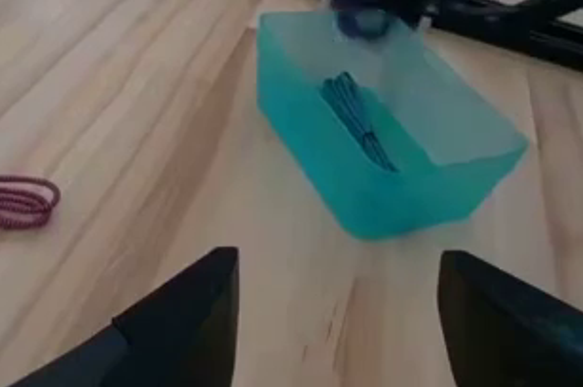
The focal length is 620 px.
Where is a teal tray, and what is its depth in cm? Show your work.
Pixel: (452, 145)
Opposite edges: (260, 18), (468, 213)
Apparent span = sqrt((468 - 260)^2 + (213 - 18)^2) = 285 px
Physical span: about 20.5 cm
Depth = focal length * physical span / apparent span = 620 * 20.5 / 285 = 44.6 cm
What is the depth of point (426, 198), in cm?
39.3
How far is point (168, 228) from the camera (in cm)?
37.5
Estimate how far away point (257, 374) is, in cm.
31.5
